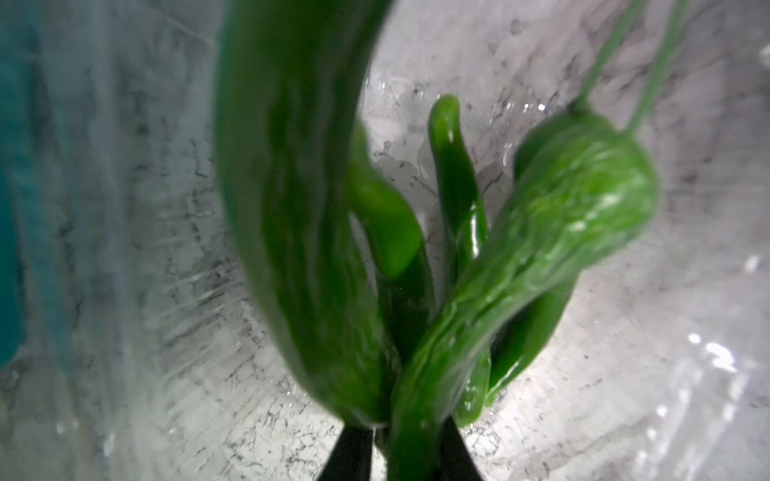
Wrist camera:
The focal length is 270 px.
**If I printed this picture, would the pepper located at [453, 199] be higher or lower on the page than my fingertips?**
Higher

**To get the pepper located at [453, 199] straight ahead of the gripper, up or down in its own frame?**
Up

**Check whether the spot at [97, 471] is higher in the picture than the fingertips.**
No

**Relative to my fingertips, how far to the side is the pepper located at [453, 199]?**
Right 2.1 centimeters

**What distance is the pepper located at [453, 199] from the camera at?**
Roughly 9.3 centimeters

